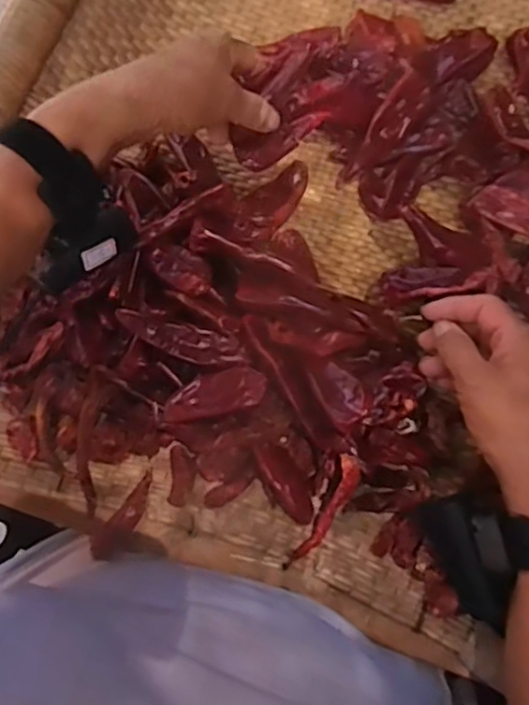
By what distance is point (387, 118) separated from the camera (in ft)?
1.721

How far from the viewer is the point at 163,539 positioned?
0.419 meters

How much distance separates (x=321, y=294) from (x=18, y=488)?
0.786 ft

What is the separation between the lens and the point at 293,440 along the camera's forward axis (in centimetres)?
43.0

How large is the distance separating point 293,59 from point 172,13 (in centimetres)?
20.0

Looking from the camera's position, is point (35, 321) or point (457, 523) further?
point (35, 321)

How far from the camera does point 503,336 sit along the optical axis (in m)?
0.424

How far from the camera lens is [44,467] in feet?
1.387

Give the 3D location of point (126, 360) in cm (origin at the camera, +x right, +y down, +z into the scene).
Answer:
(-9.6, 0.5, 45.2)

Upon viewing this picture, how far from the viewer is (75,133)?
1.145 feet

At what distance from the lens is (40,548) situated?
44.2 cm

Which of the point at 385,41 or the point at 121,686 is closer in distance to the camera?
the point at 121,686

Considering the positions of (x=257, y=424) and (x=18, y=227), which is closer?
(x=18, y=227)

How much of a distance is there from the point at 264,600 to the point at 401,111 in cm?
38.5

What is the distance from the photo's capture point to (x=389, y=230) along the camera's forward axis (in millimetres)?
529

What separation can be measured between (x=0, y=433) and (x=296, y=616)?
225 millimetres

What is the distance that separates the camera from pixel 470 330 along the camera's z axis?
1.513 feet

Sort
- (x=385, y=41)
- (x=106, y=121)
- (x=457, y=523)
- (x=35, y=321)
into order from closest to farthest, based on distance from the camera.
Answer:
(x=106, y=121) → (x=457, y=523) → (x=35, y=321) → (x=385, y=41)

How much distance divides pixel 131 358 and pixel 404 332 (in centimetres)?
20.7

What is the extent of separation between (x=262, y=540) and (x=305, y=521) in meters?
0.031

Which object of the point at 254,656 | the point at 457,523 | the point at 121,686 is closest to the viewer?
the point at 121,686

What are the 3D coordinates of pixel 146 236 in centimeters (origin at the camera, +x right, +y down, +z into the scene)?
(-8.4, -8.3, 46.0)

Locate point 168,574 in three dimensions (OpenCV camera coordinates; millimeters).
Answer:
(-51, 118, 350)
